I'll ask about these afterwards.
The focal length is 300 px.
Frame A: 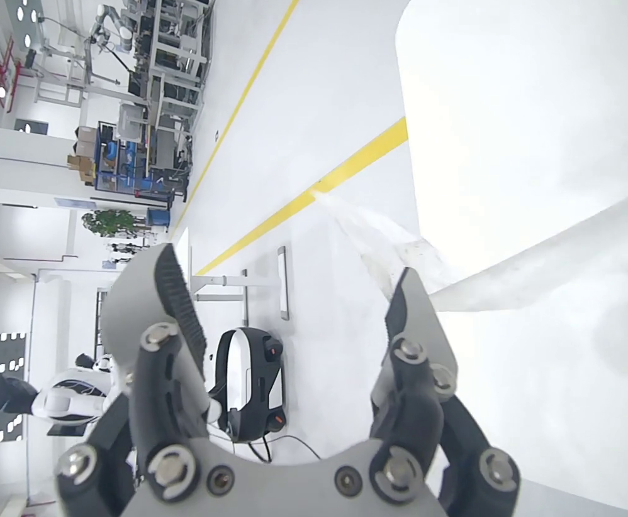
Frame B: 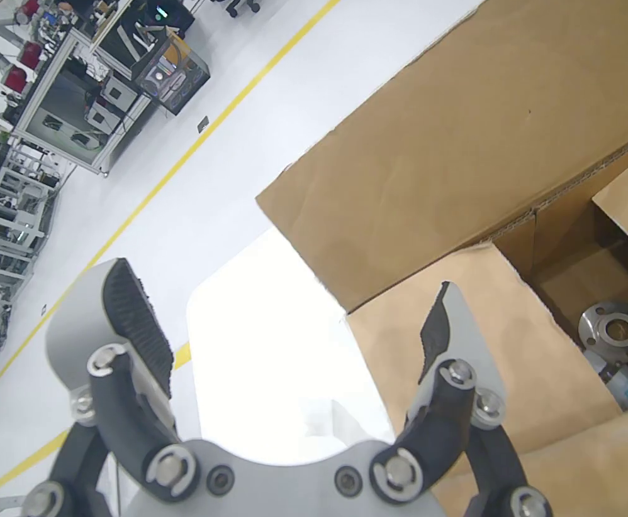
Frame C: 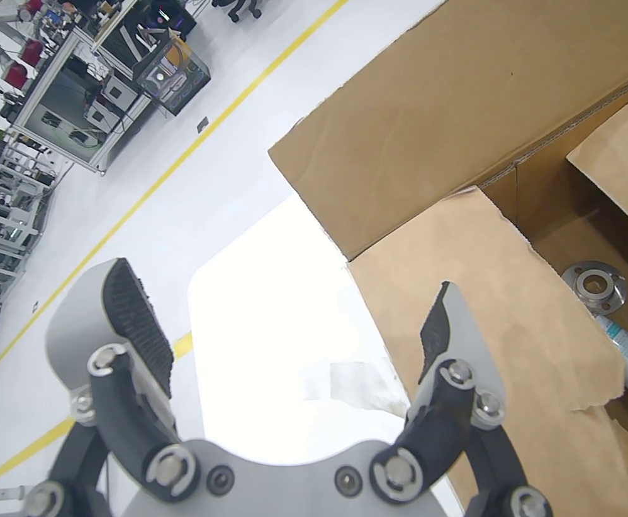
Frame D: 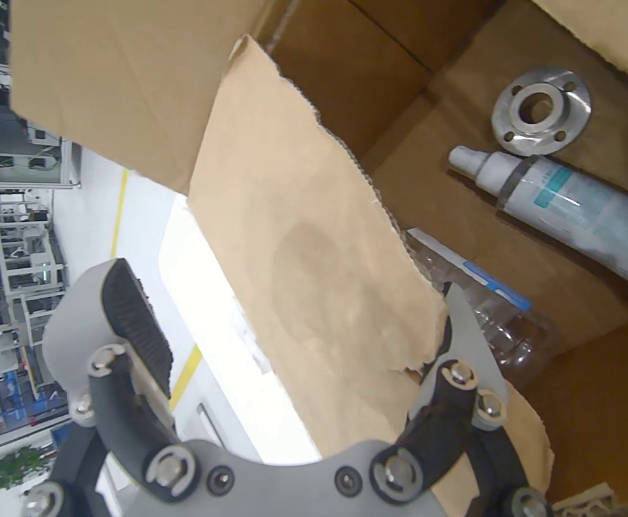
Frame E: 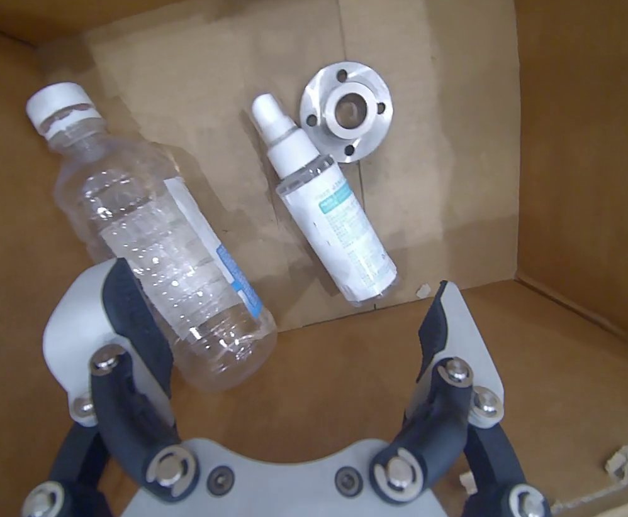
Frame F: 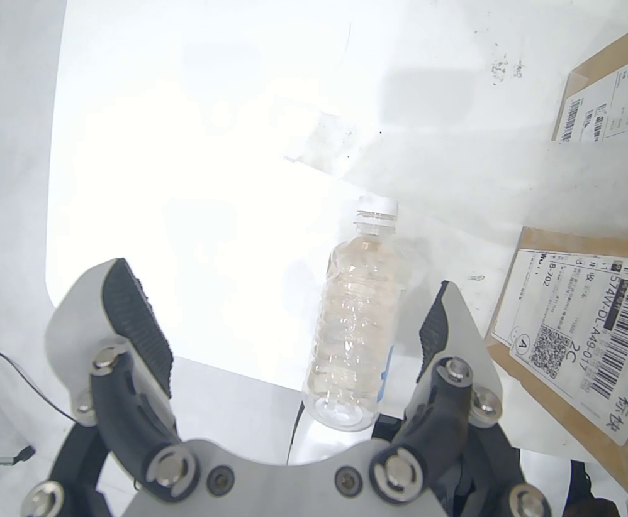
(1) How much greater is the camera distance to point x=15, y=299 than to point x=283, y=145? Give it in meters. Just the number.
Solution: 0.734
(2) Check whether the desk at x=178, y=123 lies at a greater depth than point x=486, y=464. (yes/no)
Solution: yes
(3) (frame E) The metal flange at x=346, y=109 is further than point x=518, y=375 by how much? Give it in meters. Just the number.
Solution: 0.026
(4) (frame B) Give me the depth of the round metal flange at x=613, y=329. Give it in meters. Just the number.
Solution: 0.275
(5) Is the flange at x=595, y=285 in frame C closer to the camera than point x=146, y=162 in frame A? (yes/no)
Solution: yes
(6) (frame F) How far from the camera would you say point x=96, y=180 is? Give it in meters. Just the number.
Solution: 0.283
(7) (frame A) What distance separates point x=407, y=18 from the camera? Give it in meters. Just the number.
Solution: 0.426
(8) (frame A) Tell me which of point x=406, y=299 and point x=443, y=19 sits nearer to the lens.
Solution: point x=406, y=299
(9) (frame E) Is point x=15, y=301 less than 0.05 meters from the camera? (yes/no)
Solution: no
